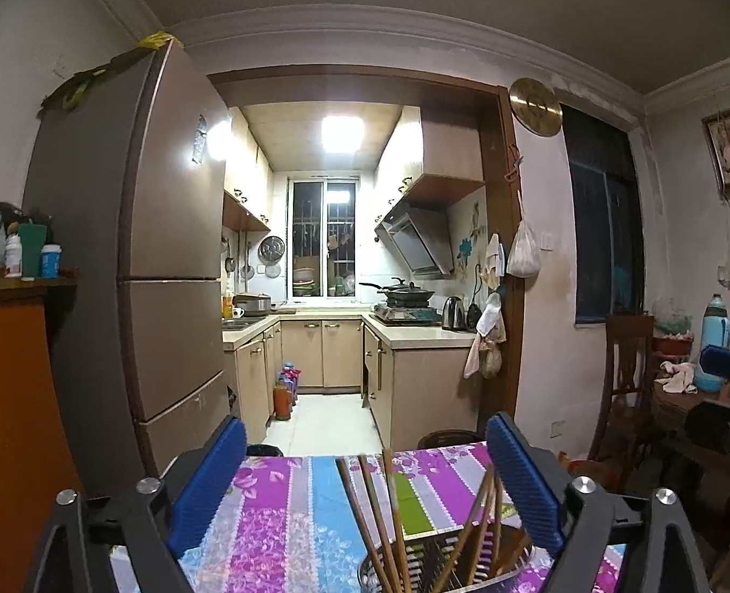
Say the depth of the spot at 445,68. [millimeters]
Close to 1356 millimeters.
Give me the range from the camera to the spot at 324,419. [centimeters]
Somewhere near 250.7 centimeters.
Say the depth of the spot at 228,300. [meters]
Close to 2.794 meters.
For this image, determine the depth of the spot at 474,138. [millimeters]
1659 millimeters.
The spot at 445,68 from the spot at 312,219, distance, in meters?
Approximately 2.456 meters.
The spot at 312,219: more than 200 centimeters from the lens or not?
yes
